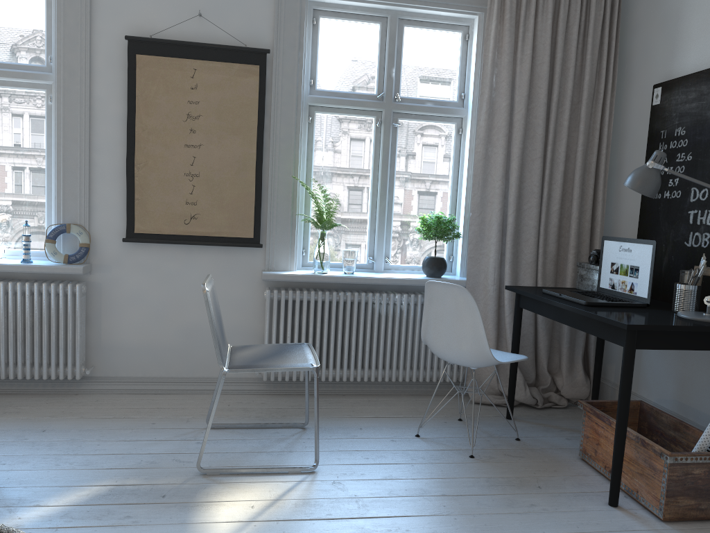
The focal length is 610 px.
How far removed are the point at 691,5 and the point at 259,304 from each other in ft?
9.35

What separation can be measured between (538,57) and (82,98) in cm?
260

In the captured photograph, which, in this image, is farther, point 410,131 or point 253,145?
point 410,131

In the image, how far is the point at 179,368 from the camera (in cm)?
368

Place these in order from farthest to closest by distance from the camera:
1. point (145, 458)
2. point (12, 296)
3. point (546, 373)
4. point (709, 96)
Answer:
point (546, 373) → point (12, 296) → point (709, 96) → point (145, 458)

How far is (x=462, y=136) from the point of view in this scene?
3876 mm

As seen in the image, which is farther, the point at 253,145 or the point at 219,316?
the point at 253,145

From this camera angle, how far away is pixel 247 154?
3560 mm

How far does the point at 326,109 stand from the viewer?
12.3 ft

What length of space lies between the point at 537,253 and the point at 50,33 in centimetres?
306

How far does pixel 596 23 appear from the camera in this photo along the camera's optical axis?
363 cm

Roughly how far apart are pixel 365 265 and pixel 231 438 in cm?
142

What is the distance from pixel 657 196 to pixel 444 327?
1.42 metres

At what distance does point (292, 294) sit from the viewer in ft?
11.9

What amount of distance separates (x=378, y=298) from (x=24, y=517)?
212cm

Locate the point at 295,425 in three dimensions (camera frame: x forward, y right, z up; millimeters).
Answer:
(3184, -311, -766)

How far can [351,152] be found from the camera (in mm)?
3819

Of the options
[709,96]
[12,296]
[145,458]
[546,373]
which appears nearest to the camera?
[145,458]

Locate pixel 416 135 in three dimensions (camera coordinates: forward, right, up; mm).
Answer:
(3875, 387, 895)

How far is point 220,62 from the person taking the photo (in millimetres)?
3469

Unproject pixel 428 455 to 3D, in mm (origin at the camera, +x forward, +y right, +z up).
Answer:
(2917, 350, -843)

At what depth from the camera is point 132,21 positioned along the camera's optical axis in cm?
341

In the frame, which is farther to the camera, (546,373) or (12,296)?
(546,373)
